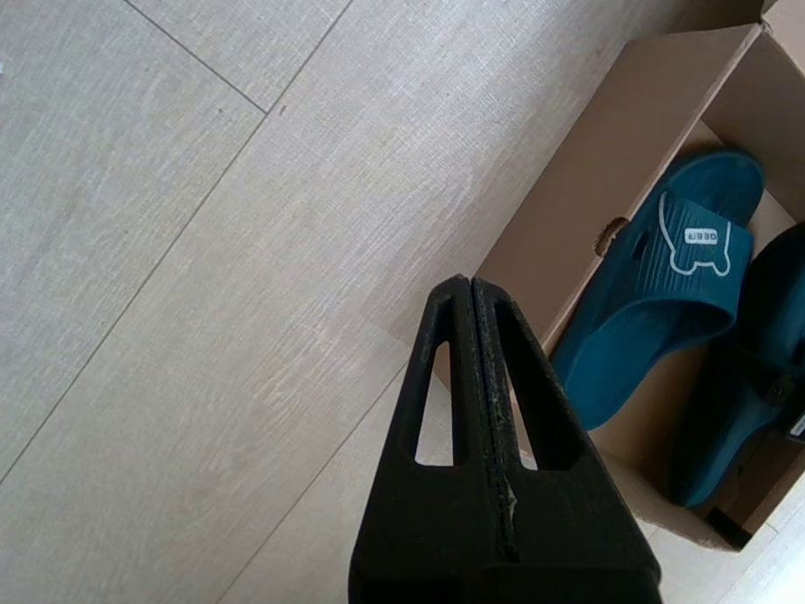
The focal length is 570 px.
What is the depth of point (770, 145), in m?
0.466
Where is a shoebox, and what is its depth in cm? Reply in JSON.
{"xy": [704, 90], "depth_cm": 34.7}
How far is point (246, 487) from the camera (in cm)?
43.5
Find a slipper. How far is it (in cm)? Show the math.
Position in the image: (658, 306)
Endpoints: (594, 427), (742, 153)
Size in pixels = √((742 − 594)² + (427 − 153)²) = 311 px
Real size ≈ 26.2 cm
Depth = focal length × real size ÷ size in pixels = 570 × 26.2 ÷ 311 = 48.0 cm
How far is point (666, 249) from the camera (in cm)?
44.0
